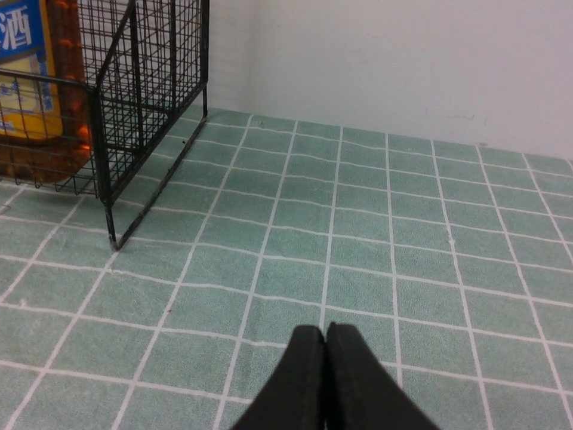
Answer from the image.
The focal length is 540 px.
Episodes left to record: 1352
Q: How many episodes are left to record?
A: 1352 episodes
Q: From the camera, how far is pixel (x=96, y=39)? A rough figure will do.
A: 57 centimetres.
Q: Could you tell me how far apart pixel (x=96, y=39) and the tall bottle at (x=4, y=89) really are? A rough figure will do.
A: 21 centimetres.
Q: Does the camera see the tall bottle at (x=4, y=89) from a shorter distance than pixel (x=350, y=153)? Return a boolean.
A: True
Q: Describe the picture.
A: A dark gripper points over a green surface with a pale grid of lines, with a black wire basket holding an amber bottle with a blue and yellow label at the upper left and a plain pale wall behind.
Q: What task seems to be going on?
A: The task isn't clear, as the gripper is over an empty stretch of the surface and isn't holding anything visible.
Q: How far off is pixel (x=123, y=236) from whoever took this picture? A rough figure will do.
A: 41 centimetres.
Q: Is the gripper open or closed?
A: Closed
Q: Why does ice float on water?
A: Ice floats because it is less dense than liquid water.
